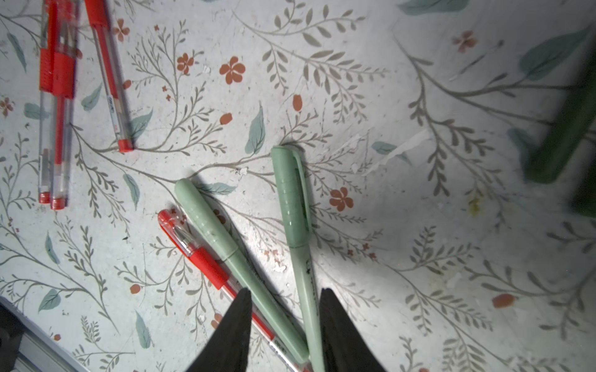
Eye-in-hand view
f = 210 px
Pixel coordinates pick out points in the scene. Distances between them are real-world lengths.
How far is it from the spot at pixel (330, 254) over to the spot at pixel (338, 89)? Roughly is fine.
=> roughly 10 centimetres
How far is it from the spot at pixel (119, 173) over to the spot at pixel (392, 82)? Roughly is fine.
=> roughly 20 centimetres
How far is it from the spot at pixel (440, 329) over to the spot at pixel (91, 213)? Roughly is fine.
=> roughly 26 centimetres
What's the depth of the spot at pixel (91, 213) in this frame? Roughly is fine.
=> roughly 17 centimetres
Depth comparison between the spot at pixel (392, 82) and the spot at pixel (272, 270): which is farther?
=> the spot at pixel (272, 270)
